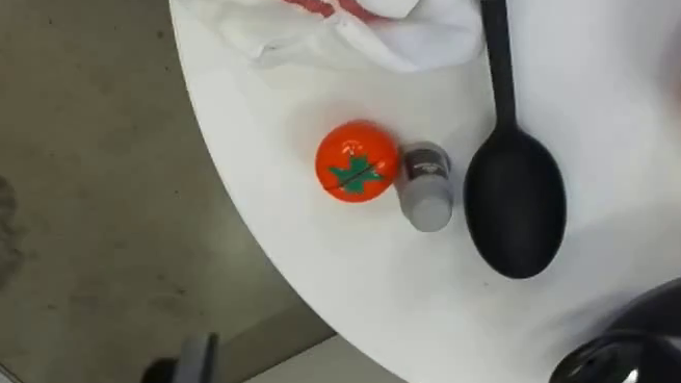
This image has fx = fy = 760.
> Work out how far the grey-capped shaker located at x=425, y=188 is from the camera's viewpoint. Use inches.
20.5in.
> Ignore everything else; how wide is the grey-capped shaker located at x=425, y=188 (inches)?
1.5in.
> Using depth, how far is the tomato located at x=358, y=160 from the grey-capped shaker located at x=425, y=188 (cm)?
5.2cm.
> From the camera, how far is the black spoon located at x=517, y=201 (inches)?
21.4in.
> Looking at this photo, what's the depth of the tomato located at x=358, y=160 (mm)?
537mm.
